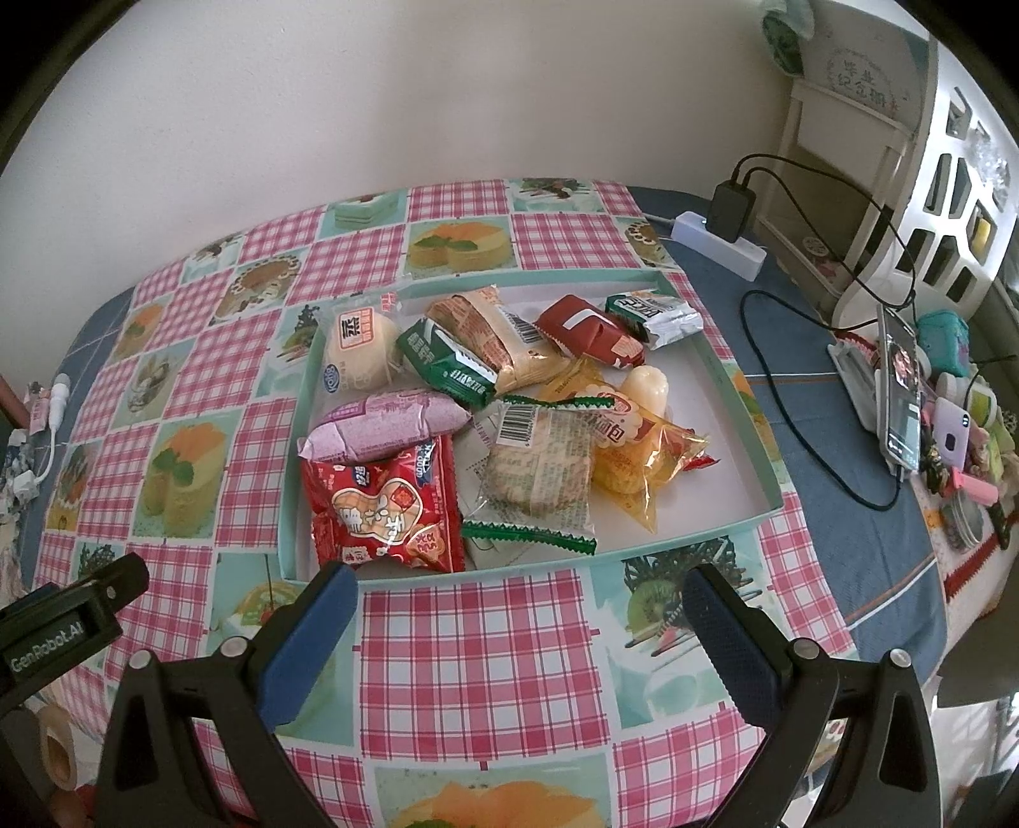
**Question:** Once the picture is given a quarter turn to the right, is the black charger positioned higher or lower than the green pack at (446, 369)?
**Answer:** lower

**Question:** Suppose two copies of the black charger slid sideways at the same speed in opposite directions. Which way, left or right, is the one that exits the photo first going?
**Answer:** right

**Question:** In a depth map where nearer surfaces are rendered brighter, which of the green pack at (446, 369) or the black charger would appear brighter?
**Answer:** the green pack

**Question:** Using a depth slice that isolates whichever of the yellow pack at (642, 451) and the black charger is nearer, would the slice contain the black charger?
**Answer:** no

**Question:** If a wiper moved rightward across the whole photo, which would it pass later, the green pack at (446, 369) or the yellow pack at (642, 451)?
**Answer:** the yellow pack

